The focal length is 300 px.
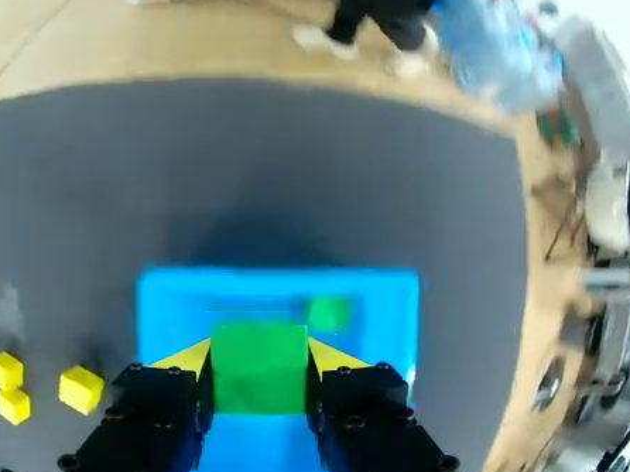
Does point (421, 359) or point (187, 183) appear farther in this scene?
point (421, 359)

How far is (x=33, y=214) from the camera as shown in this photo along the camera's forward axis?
19.1 centimetres

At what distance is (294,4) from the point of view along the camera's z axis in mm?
1089

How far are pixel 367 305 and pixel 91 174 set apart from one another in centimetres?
26.6

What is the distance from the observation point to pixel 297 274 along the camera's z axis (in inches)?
6.49

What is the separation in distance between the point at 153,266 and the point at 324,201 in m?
0.150

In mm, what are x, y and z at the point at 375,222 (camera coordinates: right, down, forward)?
(52, -11, 253)

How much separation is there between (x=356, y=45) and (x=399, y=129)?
1.145 meters

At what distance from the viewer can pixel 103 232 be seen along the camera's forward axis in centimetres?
20.7

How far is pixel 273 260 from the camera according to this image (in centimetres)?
23.4

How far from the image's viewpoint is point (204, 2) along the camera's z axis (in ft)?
3.317

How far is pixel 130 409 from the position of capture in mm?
61

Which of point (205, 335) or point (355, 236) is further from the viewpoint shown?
point (355, 236)

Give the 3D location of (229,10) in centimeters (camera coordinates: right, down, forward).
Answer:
(-34.4, -102.9, 103.1)

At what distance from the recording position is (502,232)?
0.283m

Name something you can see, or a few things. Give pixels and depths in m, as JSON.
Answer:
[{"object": "green cube", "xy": [257, 383], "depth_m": 0.092}]

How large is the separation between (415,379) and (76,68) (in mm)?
1598

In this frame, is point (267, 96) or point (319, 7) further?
point (319, 7)
